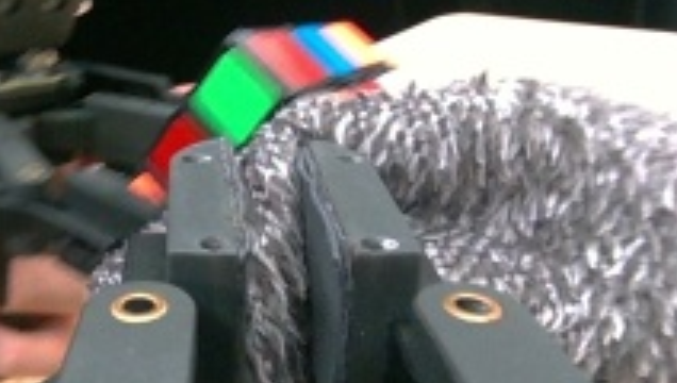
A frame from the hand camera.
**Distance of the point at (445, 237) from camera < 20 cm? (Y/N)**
Y

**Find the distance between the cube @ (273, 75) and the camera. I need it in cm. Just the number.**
13.3

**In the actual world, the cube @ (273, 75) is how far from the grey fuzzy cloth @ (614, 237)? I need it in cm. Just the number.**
6.4

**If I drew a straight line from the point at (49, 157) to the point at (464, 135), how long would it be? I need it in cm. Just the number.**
14.2

